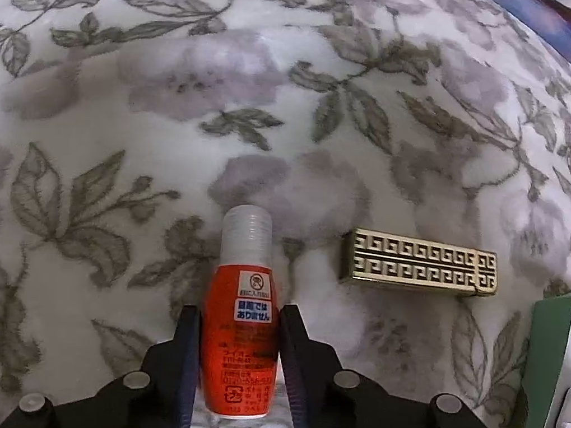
Question: For a person facing the camera, which one is on their right, the gold patterned bar or the white cap located at [245, 225]?
Answer: the white cap

Question: If you counted objects on each side of the photo's vertical midline, which side's count, right or left, would leave out the gold patterned bar?
Answer: left

